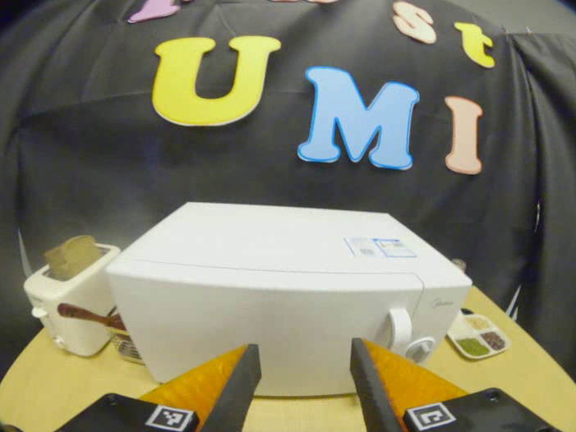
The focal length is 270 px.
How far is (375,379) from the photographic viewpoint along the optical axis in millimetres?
89

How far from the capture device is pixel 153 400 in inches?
2.67

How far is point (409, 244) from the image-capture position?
1.246 feet

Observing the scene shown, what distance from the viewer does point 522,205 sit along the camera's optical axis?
0.768 m

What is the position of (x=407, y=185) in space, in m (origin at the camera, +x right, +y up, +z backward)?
(0.387, 0.120, -0.791)

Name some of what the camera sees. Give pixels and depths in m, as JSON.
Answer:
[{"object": "microwave", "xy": [277, 295], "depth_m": 0.258}]

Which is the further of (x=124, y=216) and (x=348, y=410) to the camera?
(x=124, y=216)

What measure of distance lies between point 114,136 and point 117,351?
25.08 inches

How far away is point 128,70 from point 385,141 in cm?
83.5

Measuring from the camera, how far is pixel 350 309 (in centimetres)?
26.8

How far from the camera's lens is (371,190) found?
2.582 ft

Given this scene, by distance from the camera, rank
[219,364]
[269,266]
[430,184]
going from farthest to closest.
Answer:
1. [430,184]
2. [269,266]
3. [219,364]

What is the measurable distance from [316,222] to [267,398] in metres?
0.368

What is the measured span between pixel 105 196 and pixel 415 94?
1.042 meters

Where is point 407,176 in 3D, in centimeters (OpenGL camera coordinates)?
(38.5, 15.3, -78.3)

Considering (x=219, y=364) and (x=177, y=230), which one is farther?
(x=177, y=230)

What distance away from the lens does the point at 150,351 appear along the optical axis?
0.282 meters

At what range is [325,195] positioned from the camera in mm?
777
